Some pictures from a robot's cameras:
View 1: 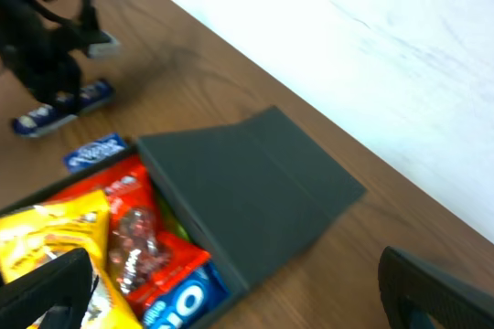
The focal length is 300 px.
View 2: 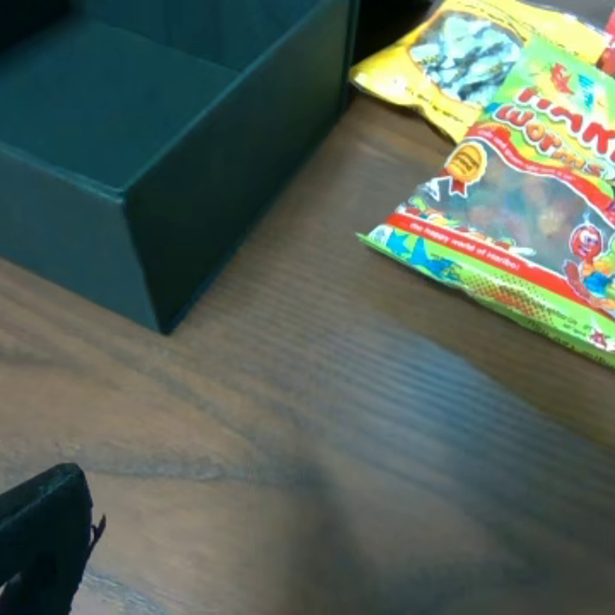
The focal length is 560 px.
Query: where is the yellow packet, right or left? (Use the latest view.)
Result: right
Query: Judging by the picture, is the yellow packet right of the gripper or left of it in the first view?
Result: left
